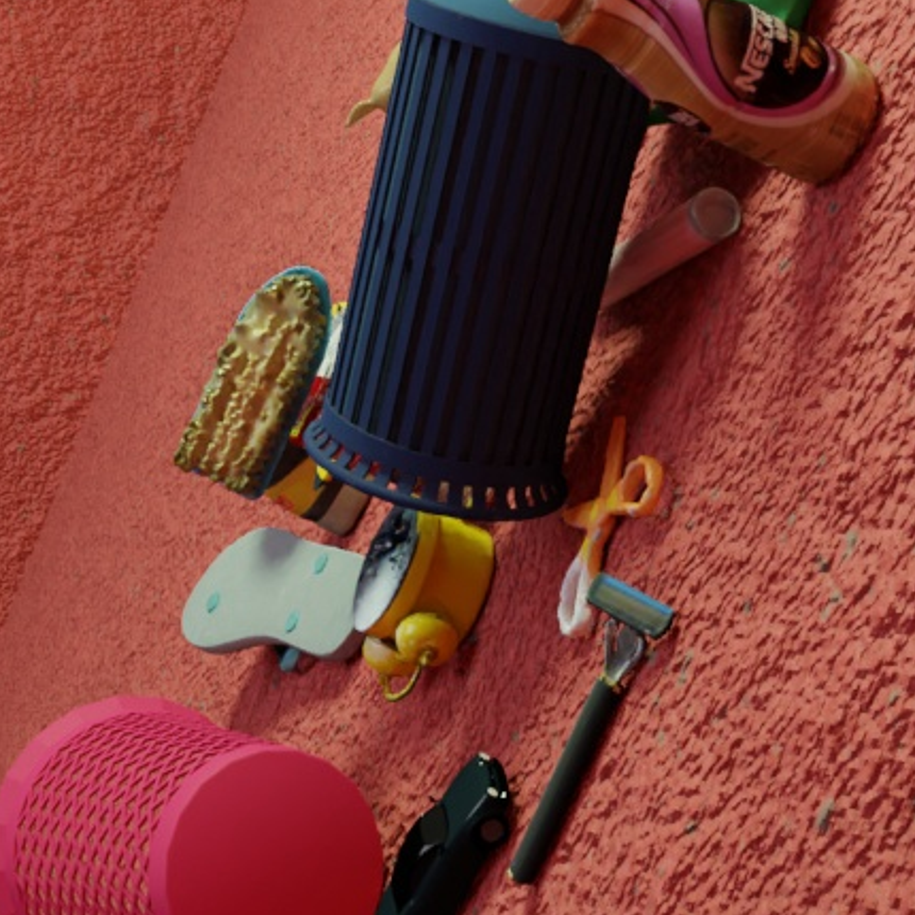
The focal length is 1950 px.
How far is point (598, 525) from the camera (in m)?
0.940
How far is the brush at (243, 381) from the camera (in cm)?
112.0
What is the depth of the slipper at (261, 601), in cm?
136.2
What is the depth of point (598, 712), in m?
0.852
